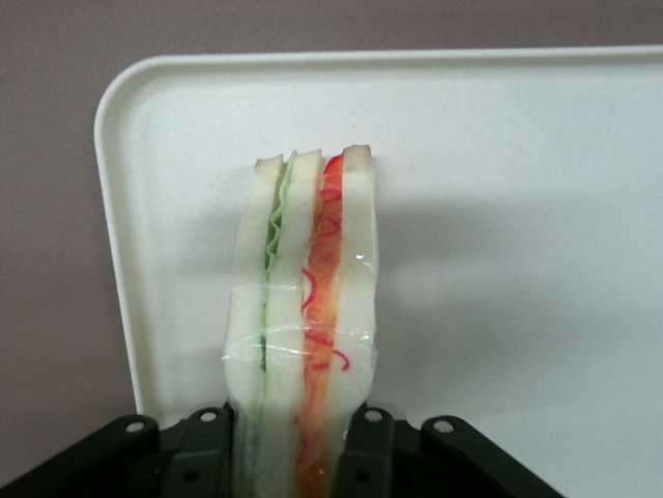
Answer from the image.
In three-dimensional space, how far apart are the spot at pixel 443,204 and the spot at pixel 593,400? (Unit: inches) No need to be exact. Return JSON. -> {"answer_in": 6}
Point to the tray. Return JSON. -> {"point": [518, 156]}
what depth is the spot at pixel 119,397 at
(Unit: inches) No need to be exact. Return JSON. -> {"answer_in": 8}
